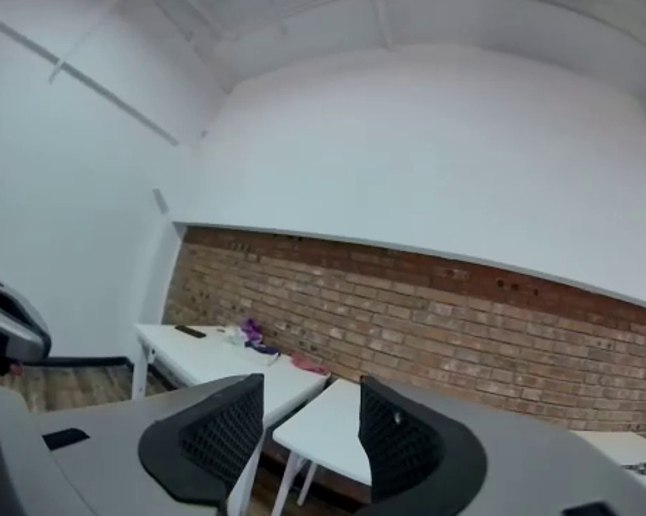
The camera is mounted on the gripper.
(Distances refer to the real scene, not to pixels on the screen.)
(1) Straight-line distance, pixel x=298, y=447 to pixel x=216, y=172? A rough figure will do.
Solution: 179 cm
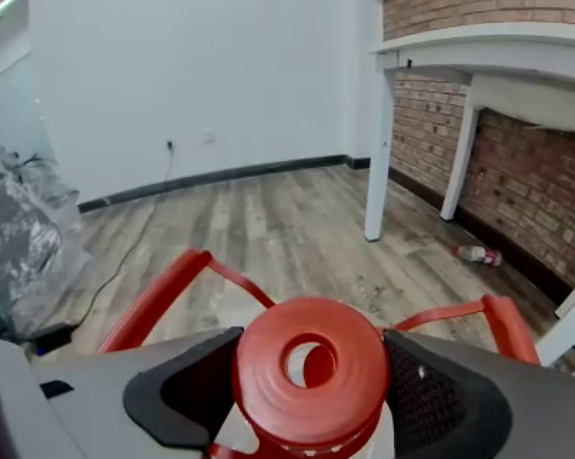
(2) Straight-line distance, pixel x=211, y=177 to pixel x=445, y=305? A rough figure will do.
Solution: 164 cm
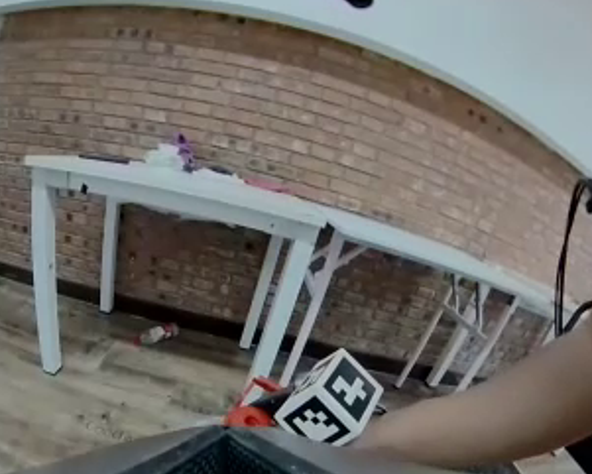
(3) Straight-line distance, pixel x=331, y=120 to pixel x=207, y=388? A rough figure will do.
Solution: 118 cm
